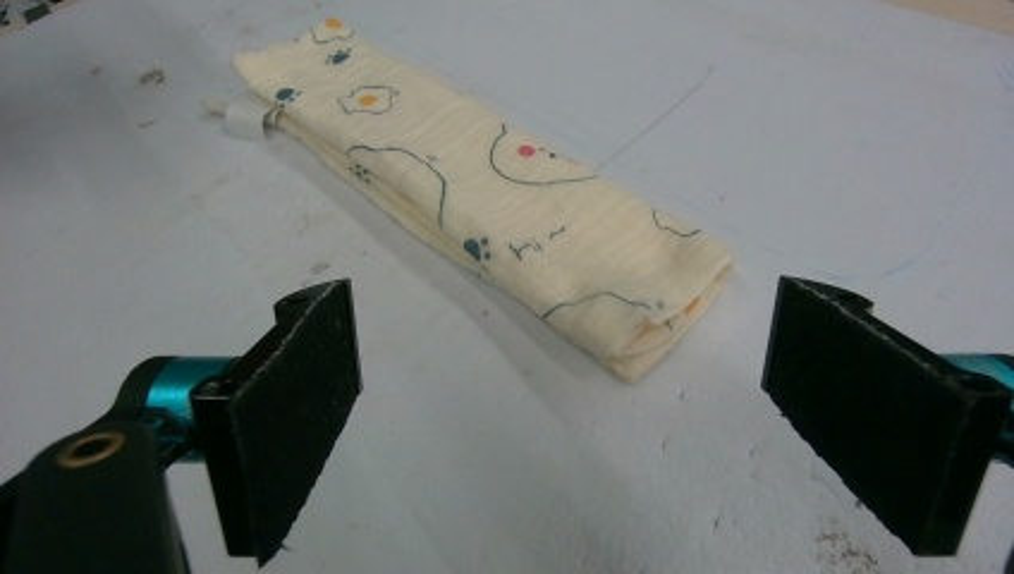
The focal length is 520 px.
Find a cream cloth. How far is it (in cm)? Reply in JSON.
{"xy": [606, 266], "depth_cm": 19.5}
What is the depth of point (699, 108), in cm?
27.0
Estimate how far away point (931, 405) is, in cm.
6.7
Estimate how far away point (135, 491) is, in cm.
5.2
